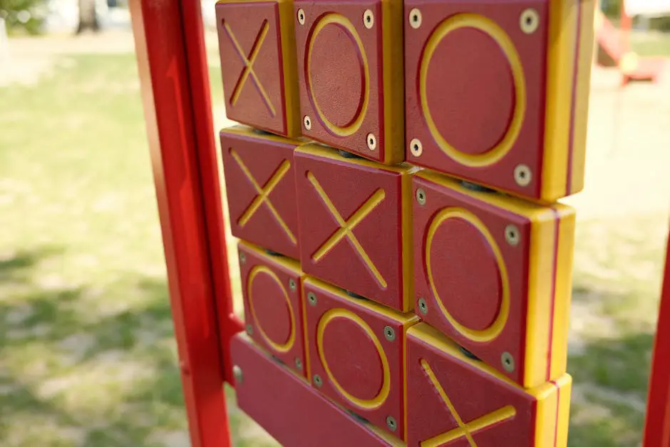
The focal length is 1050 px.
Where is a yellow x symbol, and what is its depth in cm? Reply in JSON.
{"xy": [348, 227], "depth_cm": 104.8}
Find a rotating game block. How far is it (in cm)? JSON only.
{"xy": [495, 276], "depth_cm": 89.1}
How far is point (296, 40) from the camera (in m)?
1.048
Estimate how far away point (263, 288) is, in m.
1.242
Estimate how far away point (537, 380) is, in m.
0.899
